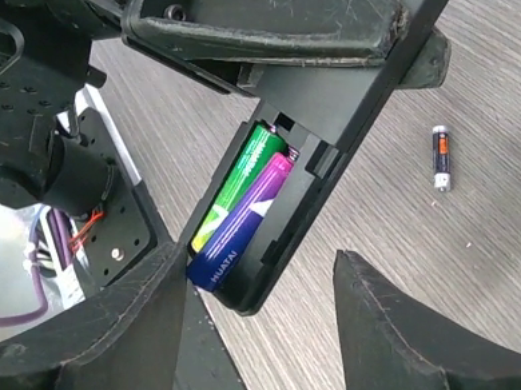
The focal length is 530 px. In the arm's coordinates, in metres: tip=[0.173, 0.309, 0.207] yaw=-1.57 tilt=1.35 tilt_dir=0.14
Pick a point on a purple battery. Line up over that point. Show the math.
Purple battery: at (227, 245)
Going straight down, the gripper lands at: (259, 257)
Error right in the picture ~ -0.005 m
Error up in the picture ~ 0.002 m
Picture right, in the arm's axes = (cos(yaw), sin(yaw)) = (cos(-1.57), sin(-1.57)) = (0.001, -1.000)
Picture up, in the arm's axes = (-sin(yaw), cos(yaw)) = (1.000, 0.001)
Move = error right * picture right + error up * picture up = -0.005 * (0.001, -1.000) + 0.002 * (1.000, 0.001) = (0.002, 0.005) m
Goal = tip + move = (0.173, 0.309) + (0.002, 0.005) = (0.175, 0.314) m
Distance to move = sqrt(0.002**2 + 0.005**2) = 0.005 m
Lined up already (within 0.02 m)? 0.005 < 0.02, so yes
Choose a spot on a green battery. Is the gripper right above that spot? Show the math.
Green battery: at (262, 144)
Going straight down, the gripper lands at: (259, 257)
Error right in the picture ~ 0.009 m
Error up in the picture ~ 0.028 m
Picture right, in the arm's axes = (cos(yaw), sin(yaw)) = (cos(-1.57), sin(-1.57)) = (0.001, -1.000)
Picture up, in the arm's axes = (-sin(yaw), cos(yaw)) = (1.000, 0.001)
Move = error right * picture right + error up * picture up = 0.009 * (0.001, -1.000) + 0.028 * (1.000, 0.001) = (0.028, -0.009) m
Goal = tip + move = (0.173, 0.309) + (0.028, -0.009) = (0.201, 0.300) m
Distance to move = sqrt(0.028**2 + (-0.009)**2) = 0.029 m
Lined up (within 0.02 m)? 0.029 >= 0.02, so no
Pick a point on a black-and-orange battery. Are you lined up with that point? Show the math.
Black-and-orange battery: at (441, 134)
Going straight down, the gripper lands at: (259, 257)
Error right in the picture ~ 0.021 m
Error up in the picture ~ 0.128 m
Picture right, in the arm's axes = (cos(yaw), sin(yaw)) = (cos(-1.57), sin(-1.57)) = (0.001, -1.000)
Picture up, in the arm's axes = (-sin(yaw), cos(yaw)) = (1.000, 0.001)
Move = error right * picture right + error up * picture up = 0.021 * (0.001, -1.000) + 0.128 * (1.000, 0.001) = (0.128, -0.021) m
Goal = tip + move = (0.173, 0.309) + (0.128, -0.021) = (0.301, 0.288) m
Distance to move = sqrt(0.128**2 + (-0.021)**2) = 0.130 m
Lined up (within 0.02 m)? 0.130 >= 0.02, so no
